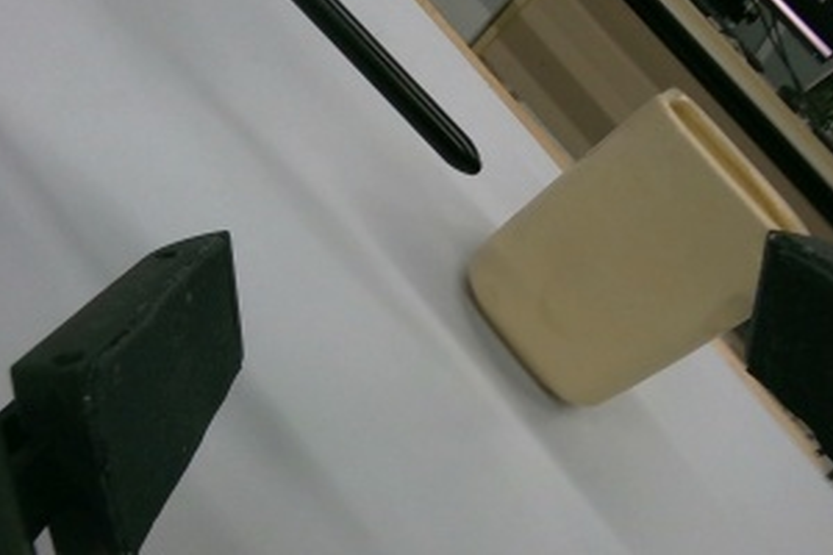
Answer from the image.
- Give me the depth of the cup. A rough figure will do. Reply in plain English.
- The estimated depth of the cup from the camera is 215 mm.
- Determine whether the cup is wider than 30 mm.
- Yes
- What's the biggest dimension of the cup? A rough figure will do. Reply in plain English.
- Based on the photo, the length of the cup is estimated at 131 mm.
